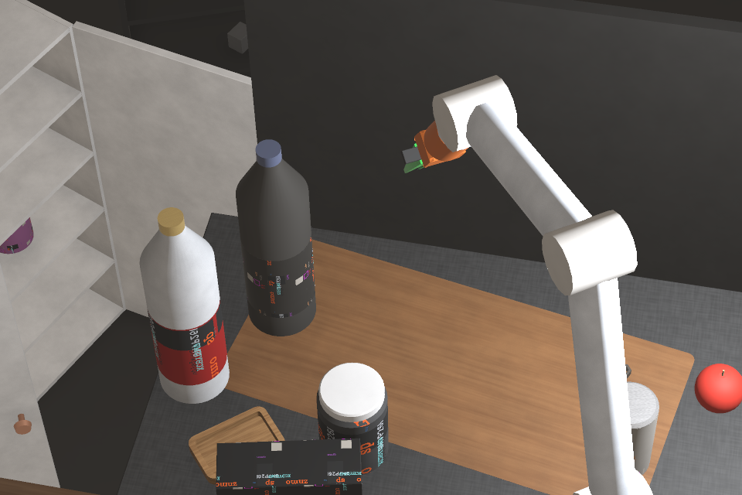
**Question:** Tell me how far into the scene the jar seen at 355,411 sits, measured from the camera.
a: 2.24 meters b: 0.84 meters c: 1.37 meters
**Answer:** a: 2.24 meters

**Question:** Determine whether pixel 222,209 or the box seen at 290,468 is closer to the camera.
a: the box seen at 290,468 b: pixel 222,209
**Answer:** a: the box seen at 290,468

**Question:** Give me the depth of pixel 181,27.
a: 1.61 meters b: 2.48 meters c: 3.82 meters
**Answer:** c: 3.82 meters

